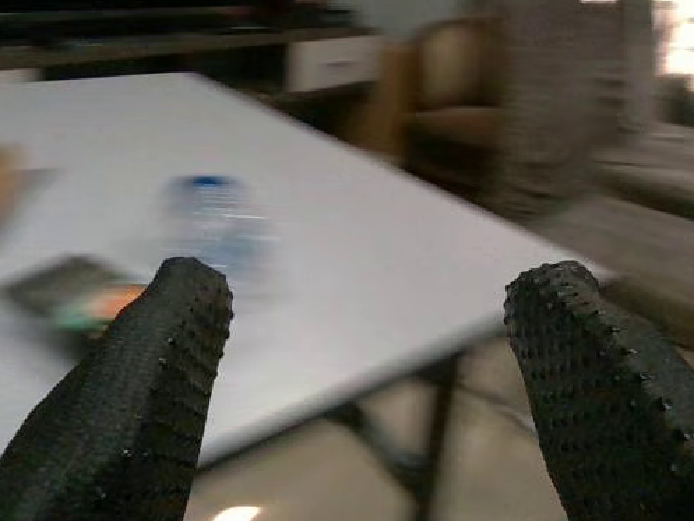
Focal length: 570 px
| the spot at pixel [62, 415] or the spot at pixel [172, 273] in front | The spot at pixel [62, 415]. |
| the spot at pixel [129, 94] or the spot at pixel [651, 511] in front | The spot at pixel [651, 511]. |
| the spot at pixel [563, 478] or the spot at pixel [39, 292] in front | The spot at pixel [563, 478]. |
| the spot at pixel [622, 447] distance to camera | 0.07 metres. |
